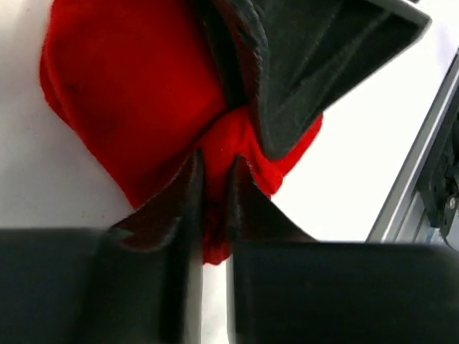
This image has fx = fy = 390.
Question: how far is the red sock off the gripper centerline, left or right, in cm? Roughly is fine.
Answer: 3 cm to the left.

